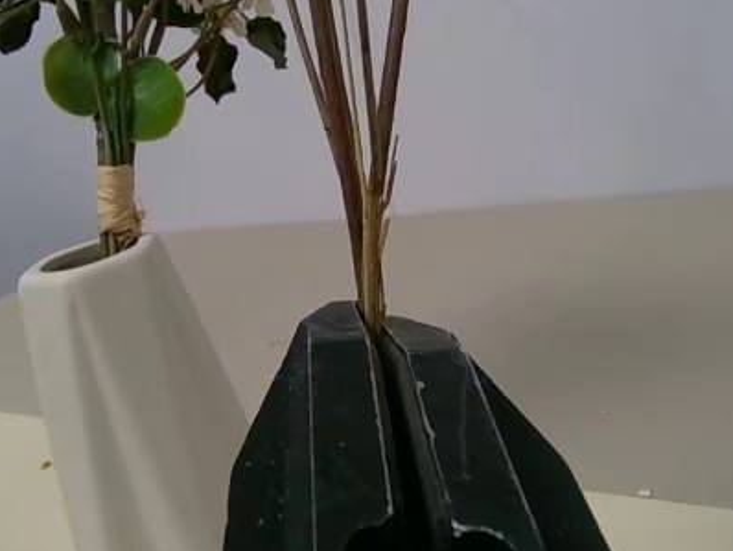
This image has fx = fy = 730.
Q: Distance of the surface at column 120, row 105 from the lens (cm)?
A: approximately 22.0cm
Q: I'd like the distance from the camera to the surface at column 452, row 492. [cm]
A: approximately 6.3cm
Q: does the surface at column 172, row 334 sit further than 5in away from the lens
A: yes
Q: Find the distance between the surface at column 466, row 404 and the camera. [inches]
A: approximately 2.8in
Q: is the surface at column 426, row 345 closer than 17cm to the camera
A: yes
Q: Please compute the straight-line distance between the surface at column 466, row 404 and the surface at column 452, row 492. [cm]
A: approximately 1.1cm
